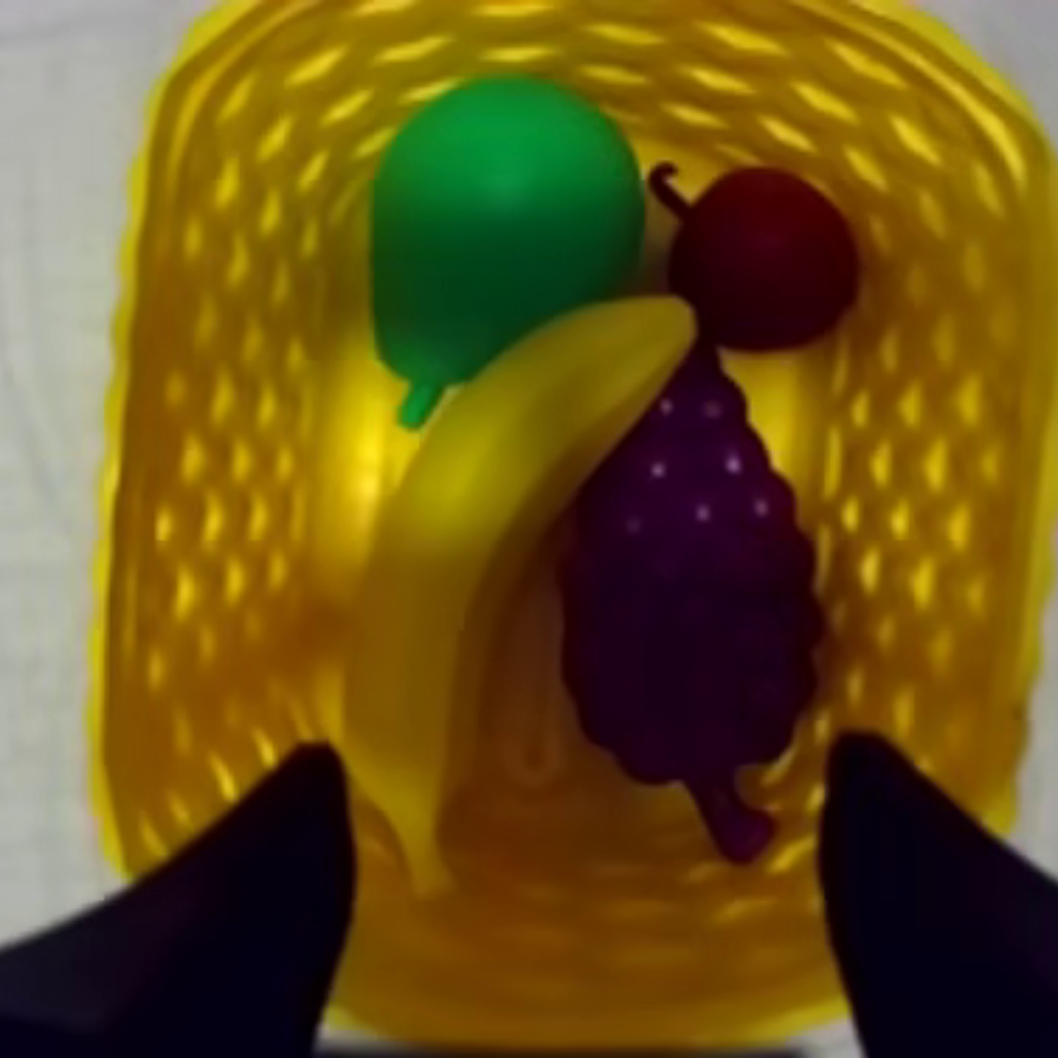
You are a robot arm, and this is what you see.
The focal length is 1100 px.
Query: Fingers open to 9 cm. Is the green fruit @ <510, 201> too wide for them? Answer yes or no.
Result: No
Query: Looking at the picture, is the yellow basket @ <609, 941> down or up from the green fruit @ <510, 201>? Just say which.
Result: Down
